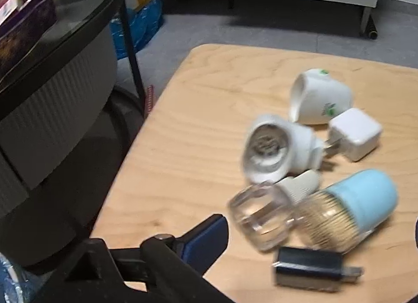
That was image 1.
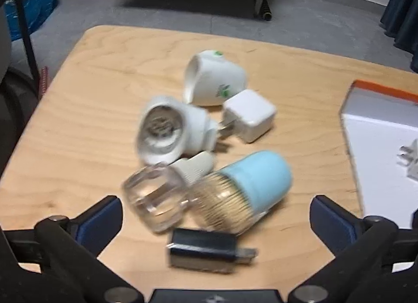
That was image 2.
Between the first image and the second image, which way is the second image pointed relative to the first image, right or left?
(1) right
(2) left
1
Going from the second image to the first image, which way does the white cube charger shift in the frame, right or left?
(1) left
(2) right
2
